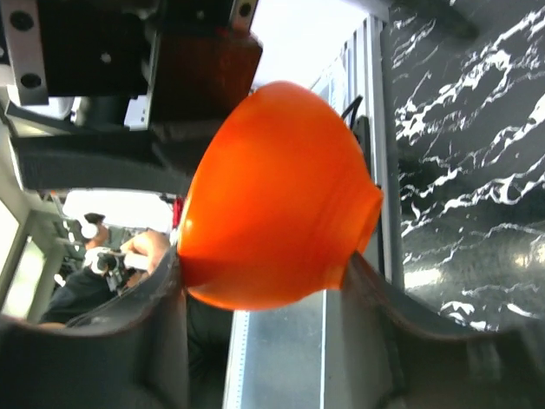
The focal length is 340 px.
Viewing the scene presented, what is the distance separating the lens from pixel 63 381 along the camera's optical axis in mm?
67

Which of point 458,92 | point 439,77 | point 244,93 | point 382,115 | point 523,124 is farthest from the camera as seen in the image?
point 382,115

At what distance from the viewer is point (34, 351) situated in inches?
2.38

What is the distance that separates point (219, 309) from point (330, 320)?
62.4 cm

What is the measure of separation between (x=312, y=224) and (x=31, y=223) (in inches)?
223.21

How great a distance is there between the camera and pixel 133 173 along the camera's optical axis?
13.2 centimetres

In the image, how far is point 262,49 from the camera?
0.151 meters

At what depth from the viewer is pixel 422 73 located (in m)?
0.448

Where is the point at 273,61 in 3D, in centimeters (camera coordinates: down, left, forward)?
(-31.0, -0.3, 73.8)

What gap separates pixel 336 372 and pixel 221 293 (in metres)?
0.403

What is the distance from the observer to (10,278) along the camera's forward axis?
4343 mm

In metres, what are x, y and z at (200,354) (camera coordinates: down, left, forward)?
(0.469, 0.223, 1.054)

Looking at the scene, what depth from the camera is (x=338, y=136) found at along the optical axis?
13.0 centimetres

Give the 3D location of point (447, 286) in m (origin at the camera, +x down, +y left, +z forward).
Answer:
(0.083, -0.177, 0.339)

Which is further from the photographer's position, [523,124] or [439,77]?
[439,77]

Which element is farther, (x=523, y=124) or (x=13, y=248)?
(x=13, y=248)

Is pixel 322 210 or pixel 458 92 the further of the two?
pixel 458 92

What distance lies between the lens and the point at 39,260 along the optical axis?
15.369 feet

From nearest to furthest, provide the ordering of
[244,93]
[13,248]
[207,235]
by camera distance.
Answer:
1. [207,235]
2. [244,93]
3. [13,248]

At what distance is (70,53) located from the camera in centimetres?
12.6

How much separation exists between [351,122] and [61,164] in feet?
1.645

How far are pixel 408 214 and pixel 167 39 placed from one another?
0.363 m

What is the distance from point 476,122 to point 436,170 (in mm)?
65
